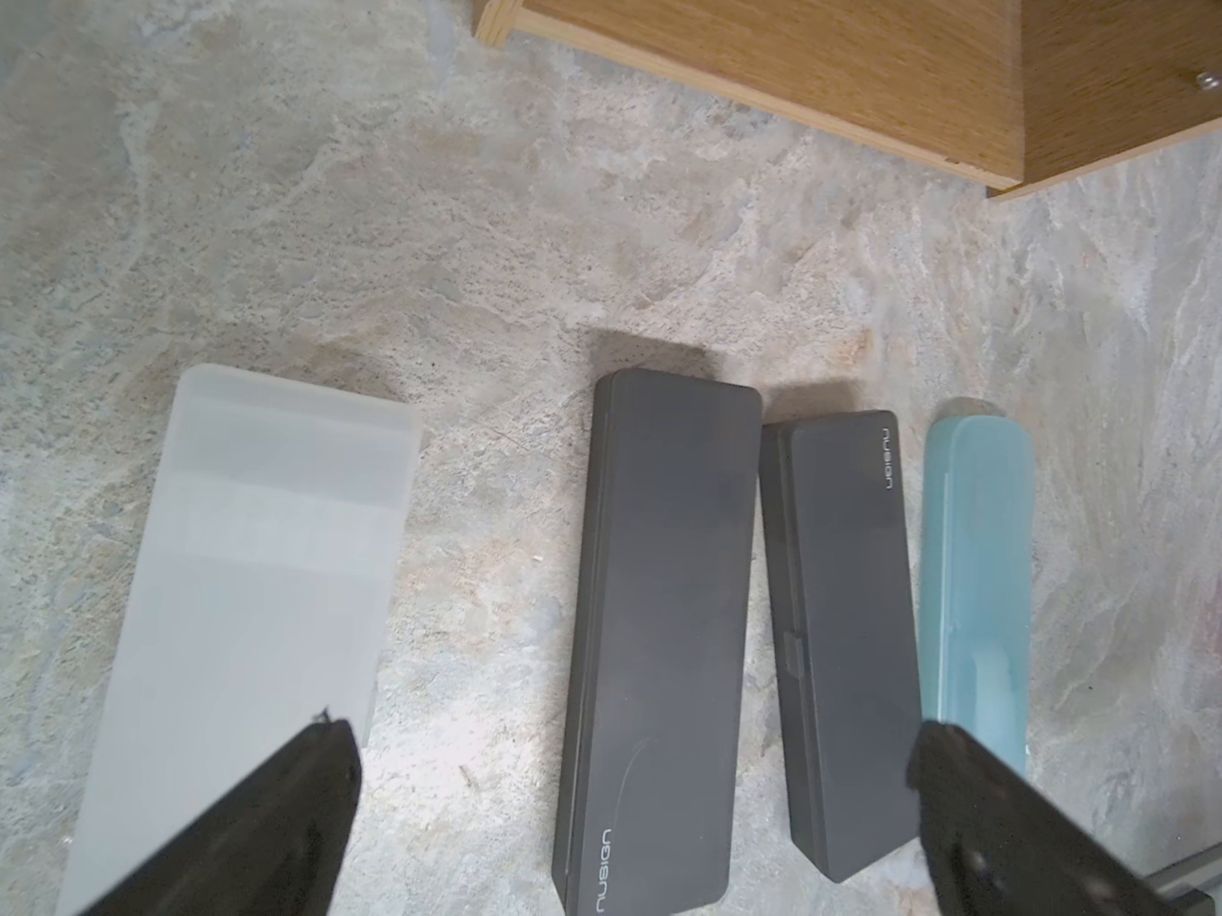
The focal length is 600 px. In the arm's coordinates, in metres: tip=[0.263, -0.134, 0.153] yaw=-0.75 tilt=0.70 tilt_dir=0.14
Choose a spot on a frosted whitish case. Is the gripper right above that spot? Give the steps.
Frosted whitish case: pixel (257, 565)
Spot straight below the gripper: (460, 563)
Error right in the picture ≈ -0.061 m
Error up in the picture ≈ 0.010 m
Picture right, in the arm's axes = (cos(yaw), sin(yaw)) = (cos(-0.75), sin(-0.75)) = (0.732, -0.682)
Picture up, in the arm's axes = (-sin(yaw), cos(yaw)) = (0.682, 0.732)
Move = error right · picture right + error up · picture up = -0.061 · (0.732, -0.682) + 0.010 · (0.682, 0.732) = (-0.038, 0.049) m
New position = tip + move = (0.263, -0.134) + (-0.038, 0.049) = (0.225, -0.085) m
Length of the move = √((-0.038)² + 0.049²) = 0.062 m
Lined up (within 0.02 m)? 0.062 ≥ 0.02, so no
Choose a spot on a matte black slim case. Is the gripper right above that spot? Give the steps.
Matte black slim case: pixel (657, 614)
Spot straight below the gripper: (460, 563)
Error right in the picture ≈ 0.069 m
Error up in the picture ≈ -0.021 m
Picture right, in the arm's axes = (cos(yaw), sin(yaw)) = (cos(-0.75), sin(-0.75)) = (0.732, -0.682)
Picture up, in the arm's axes = (-sin(yaw), cos(yaw)) = (0.682, 0.732)
Move = error right · picture right + error up · picture up = 0.069 · (0.732, -0.682) + (-0.021) · (0.682, 0.732) = (0.036, -0.062) m
New position = tip + move = (0.263, -0.134) + (0.036, -0.062) = (0.299, -0.196) m
Length of the move = √(0.036² + (-0.062)²) = 0.072 m
Lined up (within 0.02 m)? 0.072 ≥ 0.02, so no
